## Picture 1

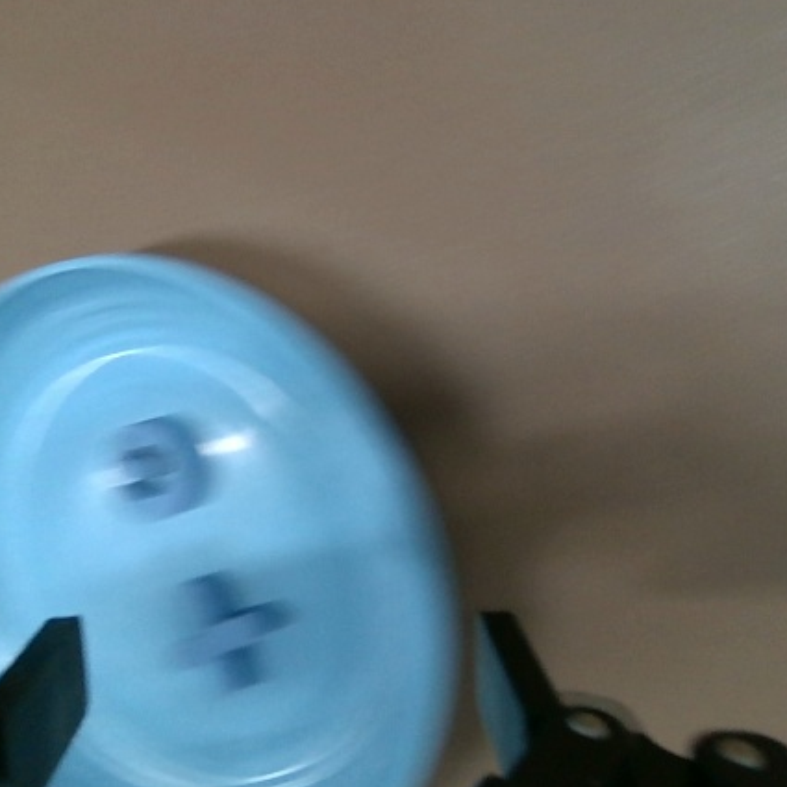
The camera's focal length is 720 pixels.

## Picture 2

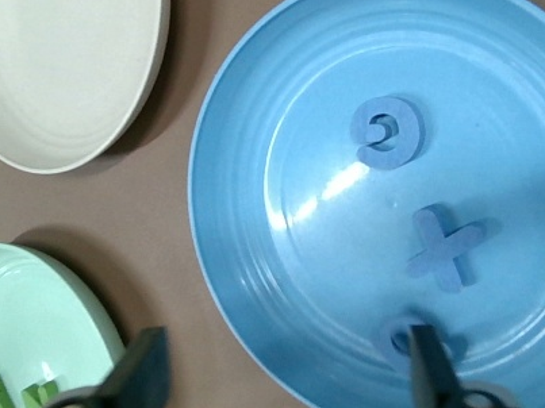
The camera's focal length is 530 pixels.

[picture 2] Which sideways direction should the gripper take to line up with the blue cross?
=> Right
